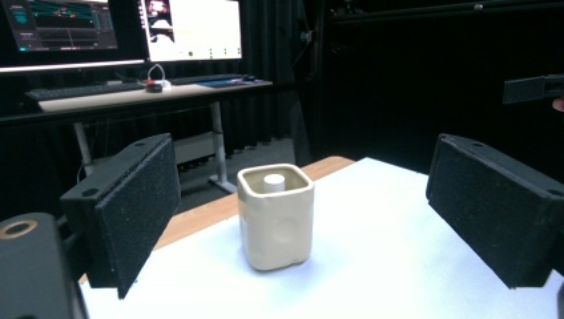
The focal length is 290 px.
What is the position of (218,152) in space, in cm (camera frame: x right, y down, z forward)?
(-41.9, -5.1, 191.6)

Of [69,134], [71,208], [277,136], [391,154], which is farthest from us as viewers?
[277,136]

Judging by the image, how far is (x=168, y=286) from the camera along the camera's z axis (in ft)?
1.10

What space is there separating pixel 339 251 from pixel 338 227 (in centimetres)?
5.4

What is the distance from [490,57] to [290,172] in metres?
1.03

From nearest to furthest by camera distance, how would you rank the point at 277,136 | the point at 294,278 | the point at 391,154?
the point at 294,278, the point at 391,154, the point at 277,136

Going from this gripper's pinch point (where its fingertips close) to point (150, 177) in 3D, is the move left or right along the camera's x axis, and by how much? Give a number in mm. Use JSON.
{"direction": "left", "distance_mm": 48}

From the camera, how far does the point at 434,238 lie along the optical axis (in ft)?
1.34

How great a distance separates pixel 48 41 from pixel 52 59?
0.224ft

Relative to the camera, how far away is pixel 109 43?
4.465ft

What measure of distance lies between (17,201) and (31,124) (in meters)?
0.87

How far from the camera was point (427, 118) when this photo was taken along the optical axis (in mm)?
1241

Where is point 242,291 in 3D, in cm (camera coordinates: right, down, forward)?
(-4.5, 15.0, 32.7)

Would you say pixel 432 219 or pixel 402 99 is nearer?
pixel 432 219

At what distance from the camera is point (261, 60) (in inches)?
101.23

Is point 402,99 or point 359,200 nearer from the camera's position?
point 359,200

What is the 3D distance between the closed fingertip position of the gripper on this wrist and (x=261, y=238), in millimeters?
236

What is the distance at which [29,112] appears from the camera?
3.805ft

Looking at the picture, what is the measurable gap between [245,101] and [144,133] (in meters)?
0.89

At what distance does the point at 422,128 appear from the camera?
4.175ft

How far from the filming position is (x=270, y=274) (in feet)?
1.15

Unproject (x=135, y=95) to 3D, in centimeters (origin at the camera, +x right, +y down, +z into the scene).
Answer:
(-62.3, -27.5, 121.9)

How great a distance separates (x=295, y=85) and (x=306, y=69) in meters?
0.19

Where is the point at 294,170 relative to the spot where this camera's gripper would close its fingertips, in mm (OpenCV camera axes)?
(6, 12, 266)

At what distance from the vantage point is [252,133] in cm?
264.6

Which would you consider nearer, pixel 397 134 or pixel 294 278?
pixel 294 278

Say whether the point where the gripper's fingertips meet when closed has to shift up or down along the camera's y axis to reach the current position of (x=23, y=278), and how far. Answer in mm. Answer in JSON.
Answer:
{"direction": "down", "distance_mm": 18}
